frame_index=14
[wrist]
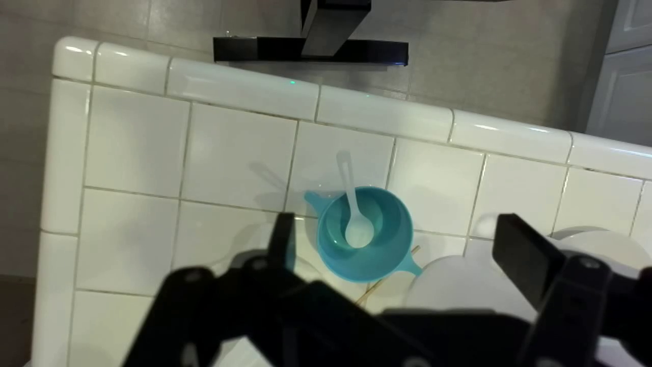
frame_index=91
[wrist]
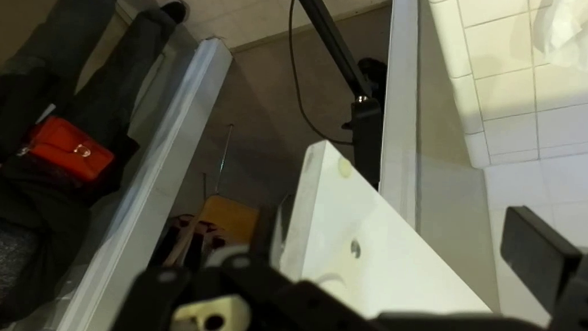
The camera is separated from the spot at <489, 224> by eighty-three centimetres.
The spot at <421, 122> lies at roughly one hundred eight centimetres from the camera.
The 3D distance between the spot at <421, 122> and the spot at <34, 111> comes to one hundred twenty-four centimetres.
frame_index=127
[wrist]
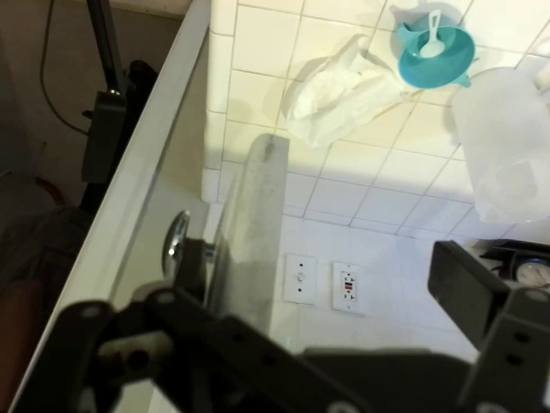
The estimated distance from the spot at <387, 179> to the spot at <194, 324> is eighty-two centimetres.
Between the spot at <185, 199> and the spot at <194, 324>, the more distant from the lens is the spot at <185, 199>.
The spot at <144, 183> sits ninety-eight centimetres from the camera.
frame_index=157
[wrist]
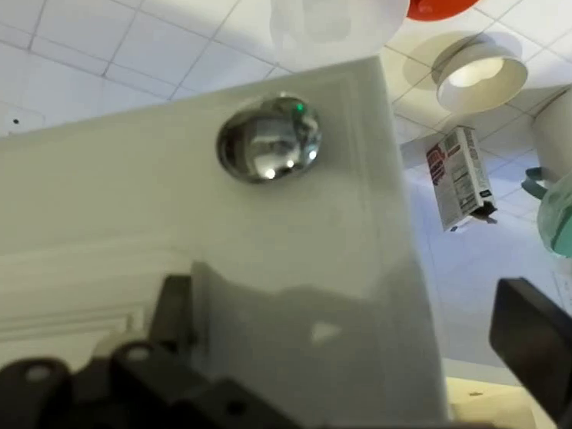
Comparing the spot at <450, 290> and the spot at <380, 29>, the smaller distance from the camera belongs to the spot at <380, 29>.
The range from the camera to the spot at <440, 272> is one hundred thirteen centimetres.
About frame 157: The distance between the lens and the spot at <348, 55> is sixty centimetres.
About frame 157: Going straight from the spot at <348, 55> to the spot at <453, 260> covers sixty-nine centimetres.
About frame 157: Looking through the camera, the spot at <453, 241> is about one hundred nineteen centimetres away.
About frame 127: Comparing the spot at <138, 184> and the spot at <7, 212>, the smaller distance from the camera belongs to the spot at <138, 184>.
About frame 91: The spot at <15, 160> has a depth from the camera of one hundred thirty-one centimetres.
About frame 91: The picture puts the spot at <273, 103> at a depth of two hundred twenty-eight centimetres.
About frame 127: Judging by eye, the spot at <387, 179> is eighty-eight centimetres from the camera.
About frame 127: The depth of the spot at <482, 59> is sixty-six centimetres.
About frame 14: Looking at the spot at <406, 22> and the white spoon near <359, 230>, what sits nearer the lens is the white spoon near <359, 230>.
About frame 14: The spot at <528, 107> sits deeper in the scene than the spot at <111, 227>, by one hundred three centimetres.
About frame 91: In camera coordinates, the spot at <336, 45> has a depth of fifty-eight centimetres.
